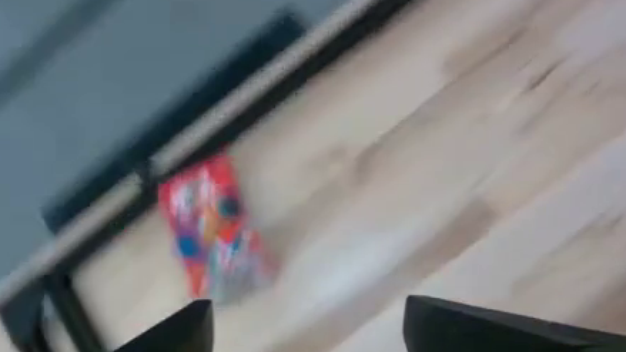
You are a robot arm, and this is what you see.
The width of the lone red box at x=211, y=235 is 6.9 cm.
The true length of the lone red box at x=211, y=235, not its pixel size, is 13.4 cm.
